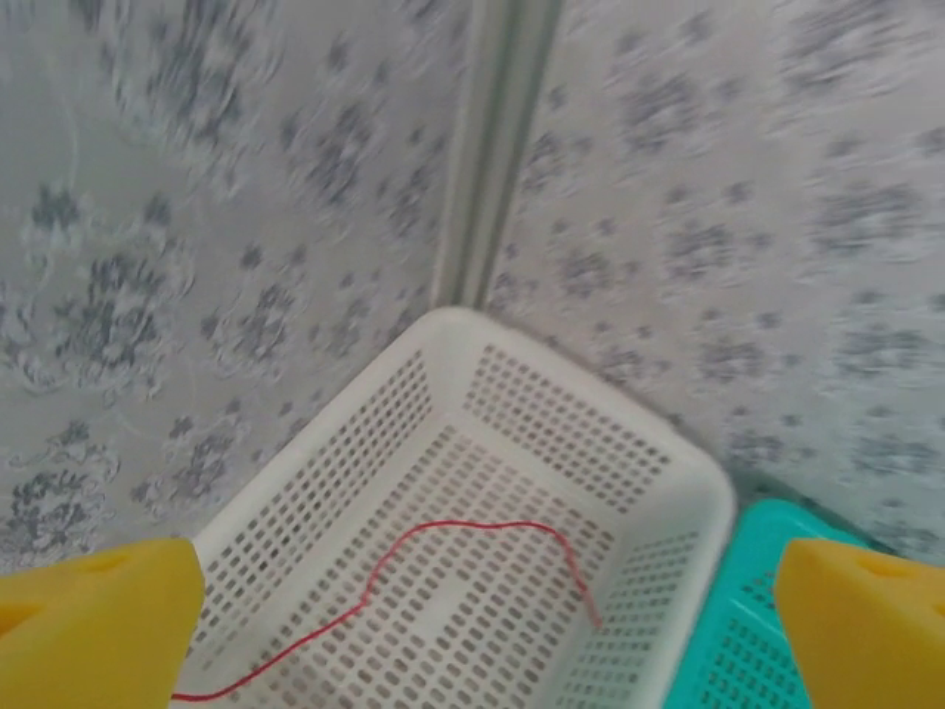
Tell me if the fingertips are on the left or right side of the teal basket located at [736, 665] as seen in the image.
=> left
Find the white slotted plastic basket located at [467, 424] in the image. Is the teal basket located at [736, 665] to the right or left of it?
=> right
Relative to the photo, should the teal basket located at [736, 665] be pushed down or up so it arrives at the white slotted plastic basket located at [467, 424]?
=> up
Does pushing the gripper 9 inches ahead make its fingertips undershoot the white slotted plastic basket located at [467, 424]? Yes or no?
=> yes
